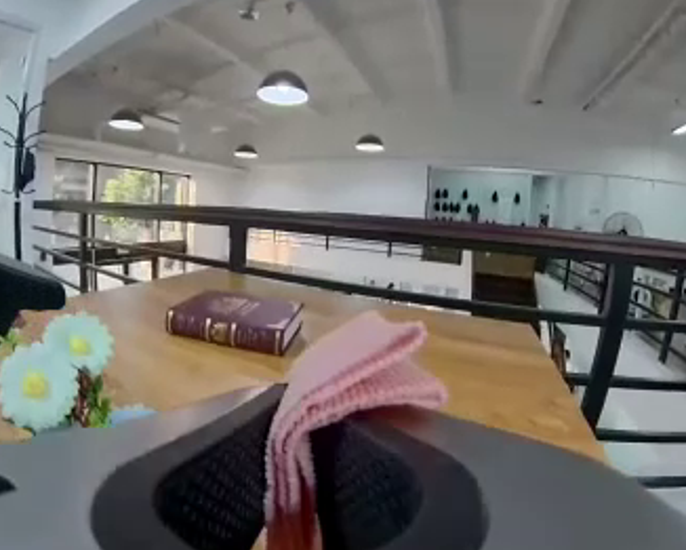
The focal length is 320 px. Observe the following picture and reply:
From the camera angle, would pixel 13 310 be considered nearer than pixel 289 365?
Yes

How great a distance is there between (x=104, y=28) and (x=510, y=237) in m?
2.310

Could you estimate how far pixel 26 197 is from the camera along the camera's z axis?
1.546 m

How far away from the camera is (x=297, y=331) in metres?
0.592

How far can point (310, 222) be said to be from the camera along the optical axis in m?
0.987

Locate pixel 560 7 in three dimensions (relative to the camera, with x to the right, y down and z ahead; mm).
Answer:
(2412, -2686, 2369)

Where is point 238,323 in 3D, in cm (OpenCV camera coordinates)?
(-16.9, 8.2, 50.6)

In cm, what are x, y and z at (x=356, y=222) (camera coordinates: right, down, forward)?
(4.2, -15.6, 94.3)

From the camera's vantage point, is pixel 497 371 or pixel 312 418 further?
pixel 497 371

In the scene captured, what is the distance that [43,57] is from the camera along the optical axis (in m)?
1.373

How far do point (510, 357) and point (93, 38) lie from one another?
2561 mm

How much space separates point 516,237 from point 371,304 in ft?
1.372

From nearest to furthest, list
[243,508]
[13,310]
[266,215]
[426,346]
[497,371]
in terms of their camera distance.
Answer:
[243,508], [13,310], [497,371], [426,346], [266,215]

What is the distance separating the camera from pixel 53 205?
1.638 m

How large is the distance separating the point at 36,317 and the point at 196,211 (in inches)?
31.18

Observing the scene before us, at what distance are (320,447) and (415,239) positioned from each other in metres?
0.842

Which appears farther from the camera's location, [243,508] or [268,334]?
[268,334]

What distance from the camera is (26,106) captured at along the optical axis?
1.387m

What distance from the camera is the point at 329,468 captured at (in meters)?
0.092

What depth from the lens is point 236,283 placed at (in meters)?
0.888

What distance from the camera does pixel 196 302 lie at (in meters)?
0.564

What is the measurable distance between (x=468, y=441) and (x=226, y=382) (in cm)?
39.4

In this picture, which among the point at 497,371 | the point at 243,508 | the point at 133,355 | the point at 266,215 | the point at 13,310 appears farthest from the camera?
the point at 266,215
